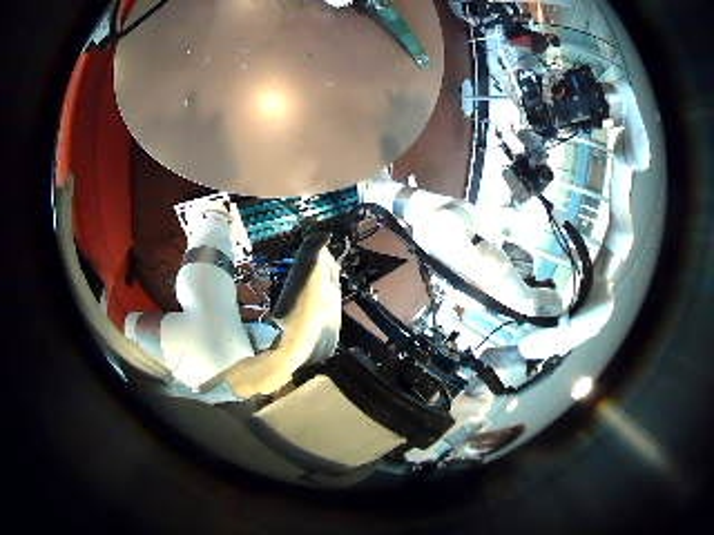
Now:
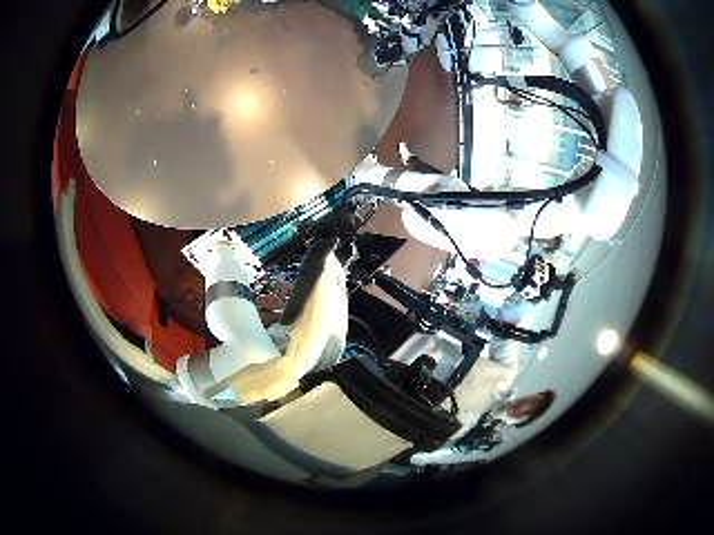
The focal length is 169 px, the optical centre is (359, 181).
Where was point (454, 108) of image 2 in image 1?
[467, 153]
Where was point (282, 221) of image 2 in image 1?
[285, 212]
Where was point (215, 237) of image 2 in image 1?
[214, 204]
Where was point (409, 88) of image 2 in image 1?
[429, 124]
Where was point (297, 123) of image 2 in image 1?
[332, 116]
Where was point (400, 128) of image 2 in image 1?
[413, 161]
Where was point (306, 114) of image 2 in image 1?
[342, 110]
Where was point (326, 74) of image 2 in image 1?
[367, 81]
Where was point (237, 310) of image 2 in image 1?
[214, 282]
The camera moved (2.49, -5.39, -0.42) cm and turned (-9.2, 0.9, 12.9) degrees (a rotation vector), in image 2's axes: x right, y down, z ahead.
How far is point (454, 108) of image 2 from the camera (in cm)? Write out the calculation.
Match in image 1: (467, 153)
Lens distortion: too large to triangulate
Depth ≈ 244.4 cm
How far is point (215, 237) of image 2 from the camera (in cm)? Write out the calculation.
Match in image 1: (214, 204)
Lens distortion: too large to triangulate
Depth ≈ 27.9 cm
